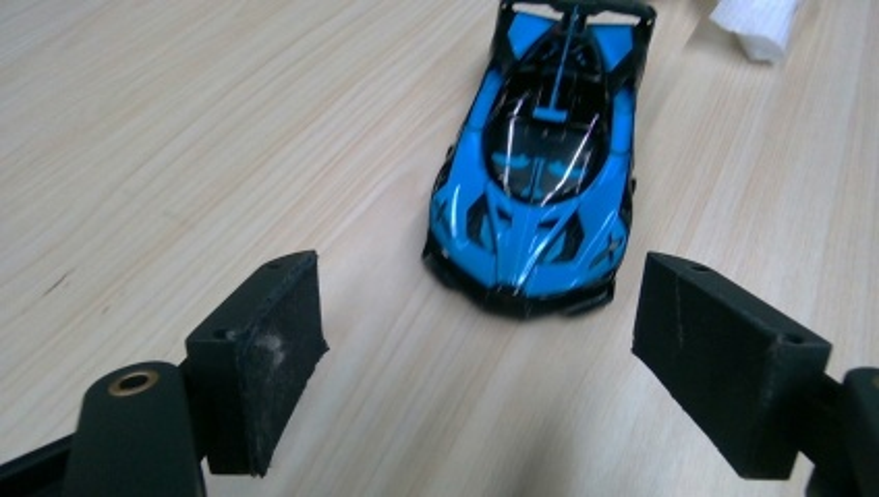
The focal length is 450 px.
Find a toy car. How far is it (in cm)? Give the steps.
Location: (535, 183)
Edges: (456, 142), (631, 165)
Size in pixels = sqrt((631 - 456)^2 + (165 - 142)^2) = 177 px
Physical size: about 6.3 cm
Depth = focal length * physical size / size in pixels = 450 * 6.3 / 177 = 16.0 cm
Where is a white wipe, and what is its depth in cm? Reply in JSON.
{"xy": [757, 19], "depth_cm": 21.4}
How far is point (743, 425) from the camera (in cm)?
6.9
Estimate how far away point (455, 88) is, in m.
0.222
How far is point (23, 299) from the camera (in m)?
0.169
